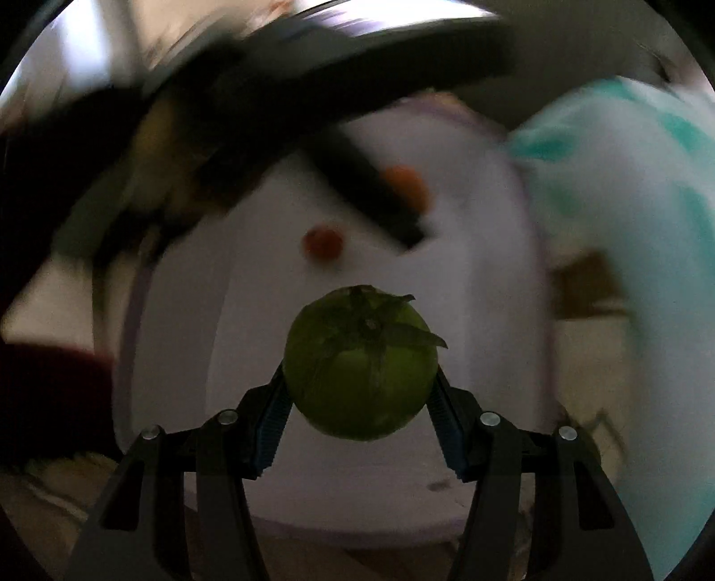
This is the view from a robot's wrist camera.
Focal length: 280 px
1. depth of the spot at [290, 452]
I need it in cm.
21.1 centimetres, roughly.
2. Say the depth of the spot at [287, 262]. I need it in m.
Its depth is about 0.272 metres.
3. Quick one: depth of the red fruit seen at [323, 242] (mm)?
253 millimetres or so.
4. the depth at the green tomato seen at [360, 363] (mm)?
Depth: 81 millimetres.
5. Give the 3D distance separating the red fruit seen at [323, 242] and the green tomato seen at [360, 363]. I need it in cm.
It's about 18.9 centimetres.
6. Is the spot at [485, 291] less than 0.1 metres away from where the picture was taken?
nope
